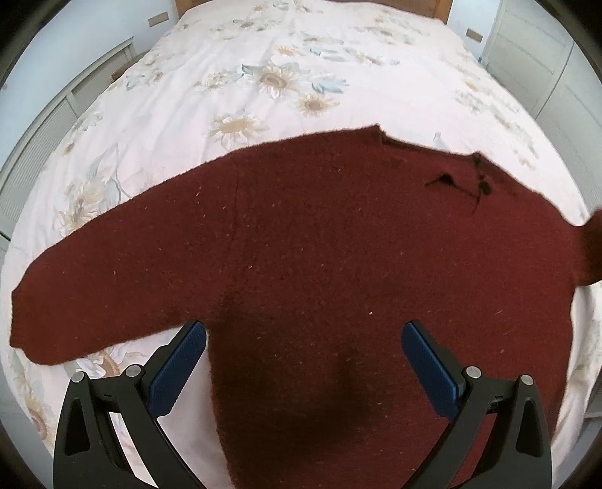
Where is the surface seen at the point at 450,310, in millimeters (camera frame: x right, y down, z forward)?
(128, 50, 167)

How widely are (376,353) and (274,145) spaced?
0.712ft

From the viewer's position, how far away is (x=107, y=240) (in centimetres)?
17.7

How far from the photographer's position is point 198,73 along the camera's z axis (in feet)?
1.083

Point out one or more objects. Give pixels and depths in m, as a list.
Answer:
- bed [301, 75]: 0.313 m
- dark red sweater [338, 263]: 0.181 m

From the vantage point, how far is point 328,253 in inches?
7.22

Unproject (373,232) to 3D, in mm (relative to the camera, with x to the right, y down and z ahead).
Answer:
(61, -18, 192)

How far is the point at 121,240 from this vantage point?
17.8 centimetres

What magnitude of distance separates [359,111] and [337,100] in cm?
3.9

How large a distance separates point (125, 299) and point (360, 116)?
34.3 cm

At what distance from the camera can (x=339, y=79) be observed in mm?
311

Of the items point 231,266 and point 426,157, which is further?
point 426,157

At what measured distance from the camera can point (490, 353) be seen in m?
0.149

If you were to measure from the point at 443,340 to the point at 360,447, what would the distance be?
0.356 ft

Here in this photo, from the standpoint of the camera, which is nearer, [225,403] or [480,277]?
[225,403]

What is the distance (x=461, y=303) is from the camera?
169 millimetres

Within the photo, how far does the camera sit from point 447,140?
26.0 cm

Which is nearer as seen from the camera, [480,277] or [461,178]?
[480,277]
